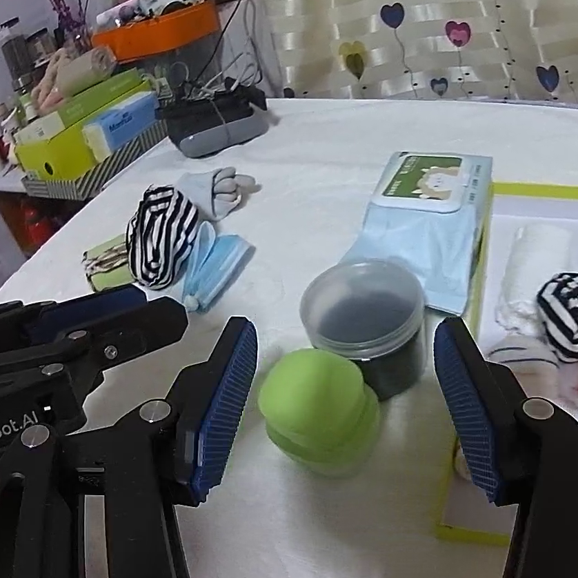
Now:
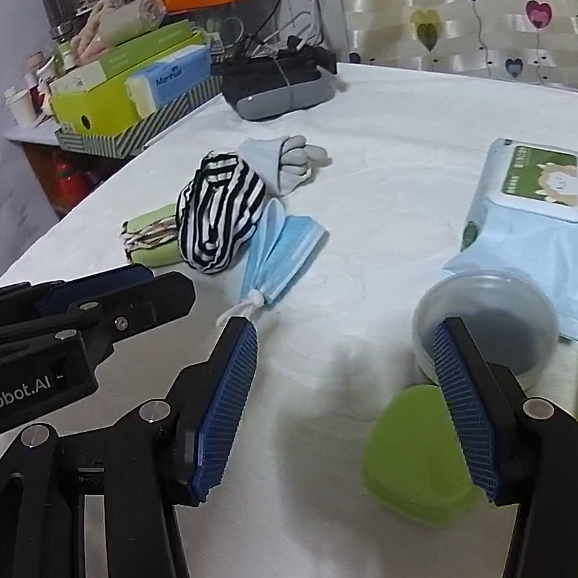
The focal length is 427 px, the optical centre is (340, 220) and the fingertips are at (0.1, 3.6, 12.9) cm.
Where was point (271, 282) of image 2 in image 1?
[203, 290]
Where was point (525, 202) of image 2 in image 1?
[401, 201]
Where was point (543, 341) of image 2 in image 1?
[408, 310]
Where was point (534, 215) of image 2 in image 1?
[409, 210]
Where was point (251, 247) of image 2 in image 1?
[189, 264]
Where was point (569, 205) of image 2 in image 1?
[441, 199]
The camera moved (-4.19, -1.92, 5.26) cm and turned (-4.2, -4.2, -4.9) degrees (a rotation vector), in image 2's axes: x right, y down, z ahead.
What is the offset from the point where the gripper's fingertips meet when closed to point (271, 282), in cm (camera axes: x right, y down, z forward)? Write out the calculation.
Match in image 1: (203, 290)
Lens distortion: too large to triangulate
Estimated depth ≈ 28.0 cm
Right of the camera = (x - centre x) * depth / focal length = (271 - 340) * 28.0 / 427 = -4.5 cm
Down from the camera = (y - centre y) * depth / focal length = (282 - 220) * 28.0 / 427 = 4.1 cm
Offset = (right, down, depth) - fingertips = (-4.5, 4.1, 28.0) - (0.1, 3.6, 12.9) = (-4.6, 0.5, 15.1) cm
Between the fingers? no
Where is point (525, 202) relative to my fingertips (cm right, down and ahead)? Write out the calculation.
Match in image 1: (401, 201)
Lens distortion: too large to triangulate
Estimated depth ≈ 22.7 cm
Right of the camera ≈ 10.5 cm
Down from the camera ≈ -1.0 cm
Offset = (right, down, depth) - fingertips = (10.5, -1.0, 22.7) - (0.1, 3.6, 12.9) = (10.4, -4.6, 9.8) cm
Between the fingers? no
